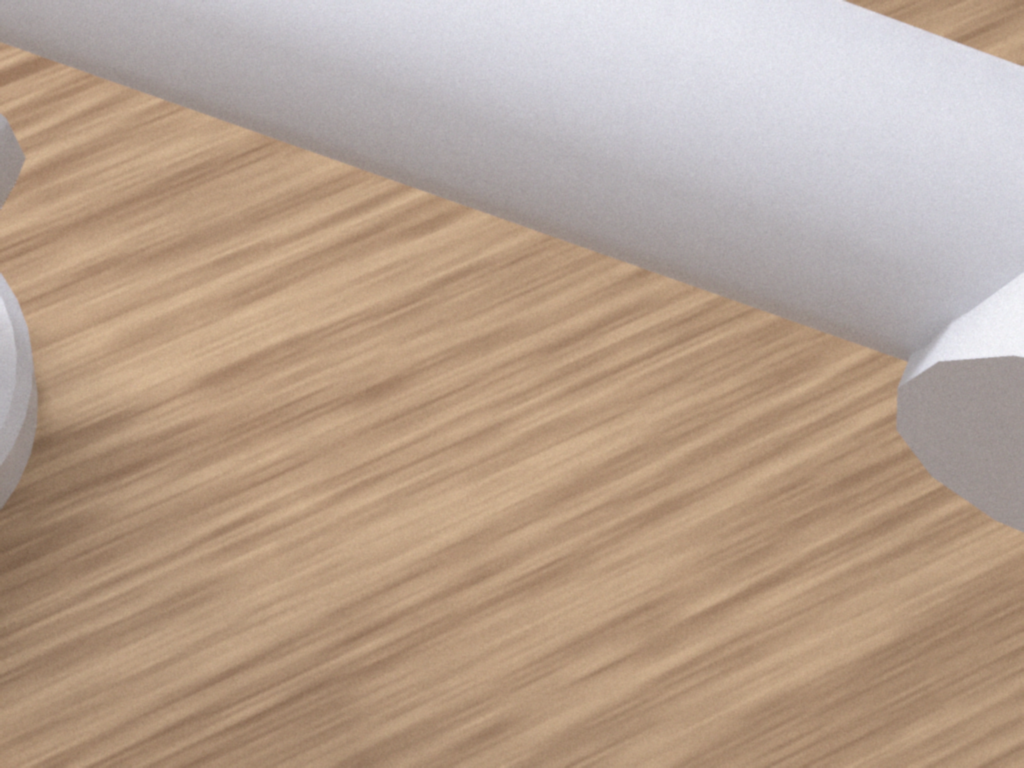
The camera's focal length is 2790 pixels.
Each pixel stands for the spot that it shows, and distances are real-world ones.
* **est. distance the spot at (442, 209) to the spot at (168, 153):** 3.2 inches
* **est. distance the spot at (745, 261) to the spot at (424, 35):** 2.8 inches
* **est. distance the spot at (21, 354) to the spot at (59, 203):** 2.8 inches
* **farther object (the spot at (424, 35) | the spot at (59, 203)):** the spot at (59, 203)
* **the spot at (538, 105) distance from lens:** 19.1 inches
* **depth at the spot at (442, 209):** 31.8 inches
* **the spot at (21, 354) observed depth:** 29.2 inches
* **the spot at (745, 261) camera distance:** 19.7 inches
